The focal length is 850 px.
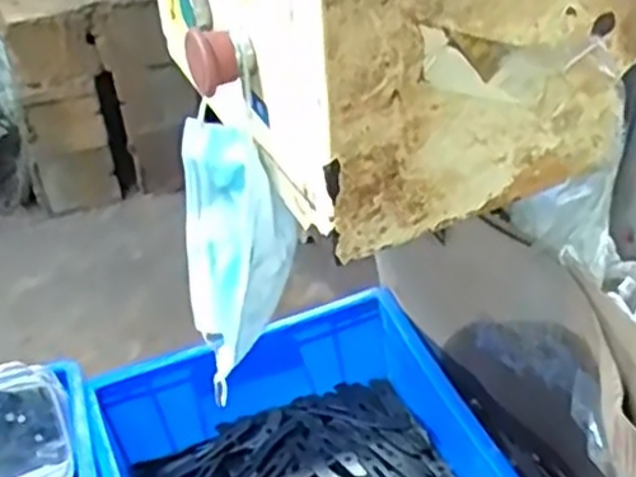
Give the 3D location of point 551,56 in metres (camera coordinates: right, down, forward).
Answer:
(0.123, -0.096, 0.441)

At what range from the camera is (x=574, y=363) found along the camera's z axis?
606 mm

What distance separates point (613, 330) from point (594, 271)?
0.042 meters

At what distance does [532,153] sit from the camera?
18.86 inches

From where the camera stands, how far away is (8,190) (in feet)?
7.386

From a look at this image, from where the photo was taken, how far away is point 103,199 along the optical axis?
218.9 cm

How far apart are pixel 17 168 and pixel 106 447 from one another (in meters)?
1.707

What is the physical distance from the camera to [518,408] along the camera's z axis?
27.30 inches

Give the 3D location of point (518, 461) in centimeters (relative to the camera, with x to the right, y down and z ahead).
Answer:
(17.8, 19.7, 75.1)

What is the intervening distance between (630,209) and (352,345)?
32.6 centimetres

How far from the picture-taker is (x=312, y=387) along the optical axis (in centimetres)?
86.0

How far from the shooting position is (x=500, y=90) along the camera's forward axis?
0.440m

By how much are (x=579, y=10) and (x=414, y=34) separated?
0.100 m

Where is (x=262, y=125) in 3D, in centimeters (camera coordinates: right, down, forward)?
(-3.2, -6.6, 49.2)

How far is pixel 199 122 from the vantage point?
1.720ft

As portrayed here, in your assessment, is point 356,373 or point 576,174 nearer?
point 576,174

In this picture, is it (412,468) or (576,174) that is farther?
(412,468)

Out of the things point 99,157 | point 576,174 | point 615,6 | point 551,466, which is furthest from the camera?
point 99,157

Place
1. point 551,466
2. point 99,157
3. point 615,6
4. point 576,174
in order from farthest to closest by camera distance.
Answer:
point 99,157 > point 551,466 > point 576,174 > point 615,6

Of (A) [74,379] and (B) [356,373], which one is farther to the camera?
(B) [356,373]

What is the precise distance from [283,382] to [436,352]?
0.156 m

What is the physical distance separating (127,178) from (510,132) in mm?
1799

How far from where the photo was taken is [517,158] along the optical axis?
18.75 inches
